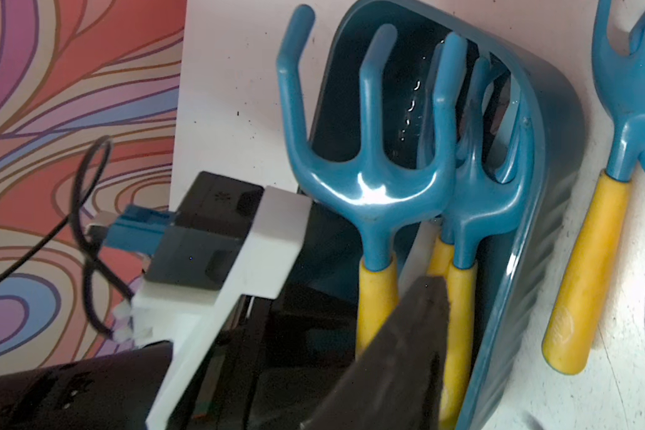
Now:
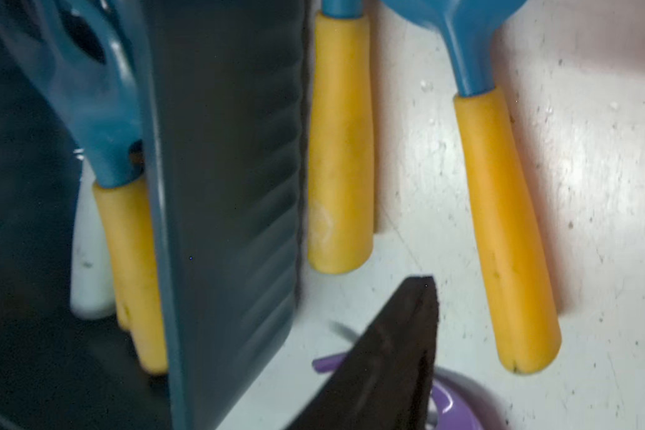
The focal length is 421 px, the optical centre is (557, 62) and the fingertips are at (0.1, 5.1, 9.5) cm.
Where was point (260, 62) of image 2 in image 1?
[554, 198]
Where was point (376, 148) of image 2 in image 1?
[609, 278]
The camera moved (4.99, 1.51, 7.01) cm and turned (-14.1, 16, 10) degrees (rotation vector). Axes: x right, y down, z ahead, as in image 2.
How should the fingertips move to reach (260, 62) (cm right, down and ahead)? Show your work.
Same point in image 1: (554, 198)
Lens distortion: small
With the camera's turn undone = (554, 198) rotated by (14.1, -16, -10) degrees = (451, 101)
Disparity in x = 451 − 260 = 191 px
Pixels from centre = 451 − 557 = -106 px
Depth = (focal length × move right − pixels from centre × move ahead) ÷ disparity = (421 × 4.99 − (-106) × 7.01) ÷ 191 = (2100.79 − (-743.06)) ÷ 191 = 2843.85 ÷ 191 = 14.9 cm
Right of the camera = (x − centre x) × depth ÷ focal length = (260 − 557) × 14.9 ÷ 421 = -10.5 cm
Down from the camera = (y − centre y) × depth ÷ focal length = (62 − 62) × 14.9 ÷ 421 = 0.0 cm
From the fingertips = (right, down, depth) − fingertips = (-10.5, 0.0, 14.9) − (0.1, 5.1, 9.5) = (-10.6, -5.1, 5.4) cm
Would the fingertips close on that exact spot? no
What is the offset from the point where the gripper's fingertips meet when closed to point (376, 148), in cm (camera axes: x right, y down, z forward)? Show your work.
Same point in image 1: (609, 278)
Lens distortion: small
With the camera's turn undone = (609, 278) rotated by (14.1, -16, -10) degrees = (516, 158)
Disparity in x = 516 − 376 = 140 px
Pixels from centre = 516 − 557 = -41 px
Depth = (focal length × move right − pixels from centre × move ahead) ÷ disparity = (421 × 4.99 − (-41) × 7.01) ÷ 140 = (2100.79 − (-287.41)) ÷ 140 = 2388.2 ÷ 140 = 17.1 cm
Right of the camera ≈ -7.4 cm
Down from the camera ≈ 3.2 cm
From the fingertips = (right, down, depth) − fingertips = (-7.4, 3.2, 17.1) − (0.1, 5.1, 9.5) = (-7.5, -1.9, 7.6) cm
Would the fingertips close on that exact spot? no
